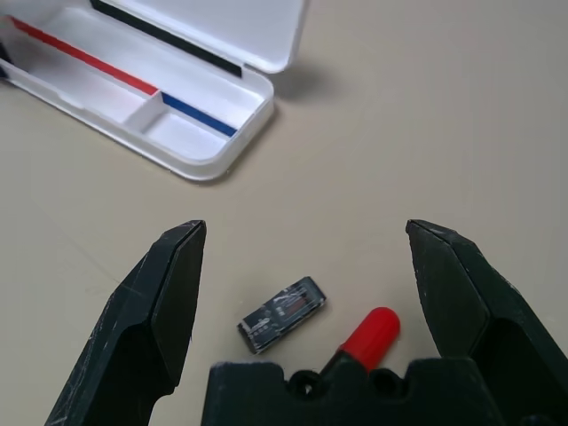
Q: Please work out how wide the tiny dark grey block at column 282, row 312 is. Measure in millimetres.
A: Side to side, the width of the tiny dark grey block at column 282, row 312 is about 17 mm.
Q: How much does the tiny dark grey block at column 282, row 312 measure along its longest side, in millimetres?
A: The span of the tiny dark grey block at column 282, row 312 along its longest direction is 43 mm.
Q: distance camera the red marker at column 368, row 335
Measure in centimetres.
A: Seen from the camera, the red marker at column 368, row 335 lies at a depth of 16.6 cm.
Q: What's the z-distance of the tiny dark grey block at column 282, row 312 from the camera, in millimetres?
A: Measured from the camera, the tiny dark grey block at column 282, row 312 is 163 mm away.
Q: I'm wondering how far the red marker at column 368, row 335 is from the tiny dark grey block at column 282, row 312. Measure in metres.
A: The tiny dark grey block at column 282, row 312 and the red marker at column 368, row 335 are 0.043 m apart.
